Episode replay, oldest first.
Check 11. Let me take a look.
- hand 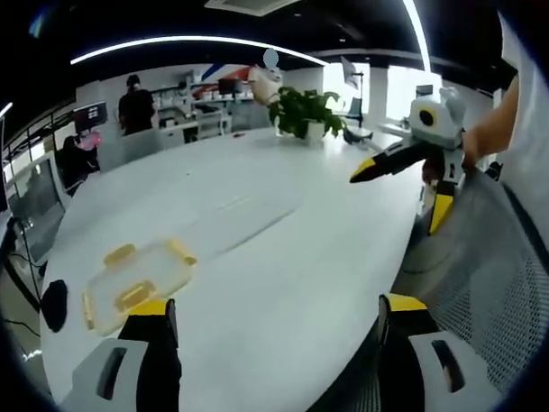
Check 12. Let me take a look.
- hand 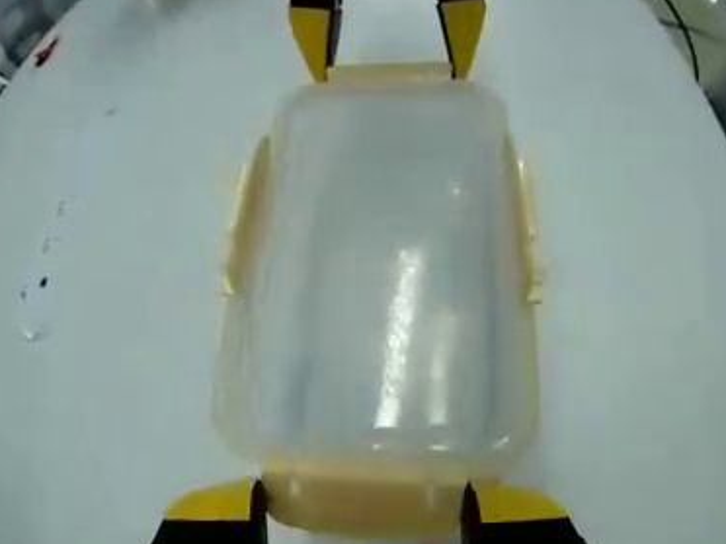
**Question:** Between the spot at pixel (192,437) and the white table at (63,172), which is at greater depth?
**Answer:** The white table at (63,172).

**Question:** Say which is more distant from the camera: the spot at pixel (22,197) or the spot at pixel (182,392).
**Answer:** The spot at pixel (22,197).

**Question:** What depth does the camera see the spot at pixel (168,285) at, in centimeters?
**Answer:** ~26.8 cm.

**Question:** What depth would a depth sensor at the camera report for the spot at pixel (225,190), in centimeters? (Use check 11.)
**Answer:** ~45.2 cm.

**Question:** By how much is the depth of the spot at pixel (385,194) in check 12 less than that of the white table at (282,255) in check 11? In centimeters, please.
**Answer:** 6.9 cm.

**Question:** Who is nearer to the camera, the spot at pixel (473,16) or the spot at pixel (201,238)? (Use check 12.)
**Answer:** The spot at pixel (473,16).

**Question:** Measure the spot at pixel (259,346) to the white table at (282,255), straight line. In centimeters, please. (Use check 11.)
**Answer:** ~13.5 cm.

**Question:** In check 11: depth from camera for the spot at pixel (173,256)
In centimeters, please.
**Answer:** ~25.5 cm.

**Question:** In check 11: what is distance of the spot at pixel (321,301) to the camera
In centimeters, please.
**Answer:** ~19.5 cm.

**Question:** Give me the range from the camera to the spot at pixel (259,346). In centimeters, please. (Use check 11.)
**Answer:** ~15.1 cm.

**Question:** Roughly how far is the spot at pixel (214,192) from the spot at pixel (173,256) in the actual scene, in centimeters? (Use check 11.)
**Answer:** ~22.0 cm.

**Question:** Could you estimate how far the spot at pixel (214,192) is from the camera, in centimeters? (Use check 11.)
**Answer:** ~44.6 cm.

